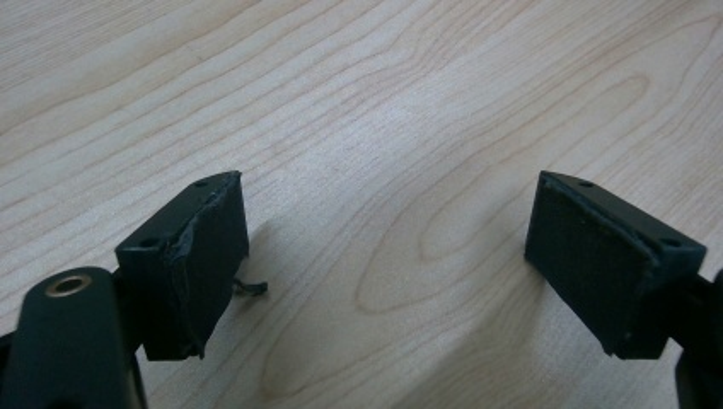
I'd like the distance from the camera to point x=318, y=104.
A: 6.7 centimeters
B: 12.2 centimeters
C: 3.7 centimeters
B
Compute the norm of the vector from point x=280, y=63 to point x=318, y=104.
2.3 centimeters.
Say whether point x=717, y=201 sits closer to the lens than point x=679, y=51 does.
A: No
B: Yes
B
Tell me the distance between the camera and point x=435, y=166.
A: 7.7 centimeters
B: 11.2 centimeters
B
